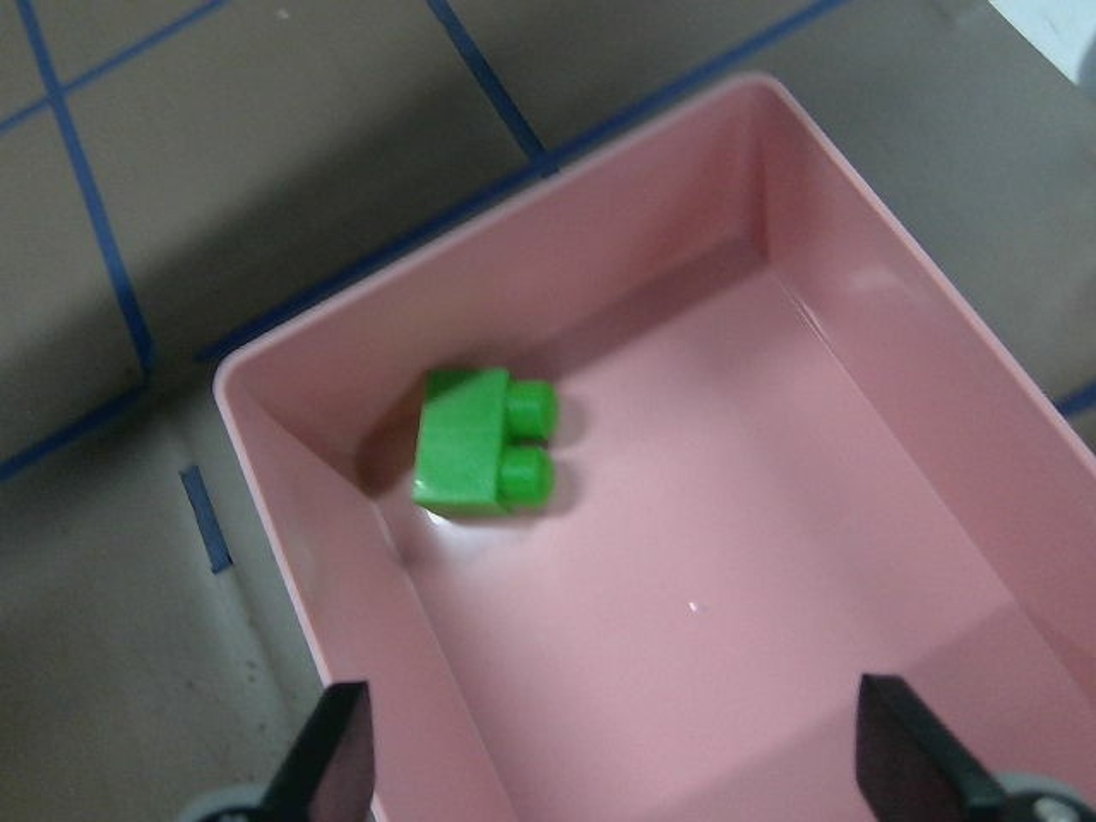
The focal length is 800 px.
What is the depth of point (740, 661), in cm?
33.2
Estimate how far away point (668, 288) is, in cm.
39.0
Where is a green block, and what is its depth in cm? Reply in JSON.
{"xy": [482, 463], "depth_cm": 34.5}
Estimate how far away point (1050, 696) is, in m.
0.307
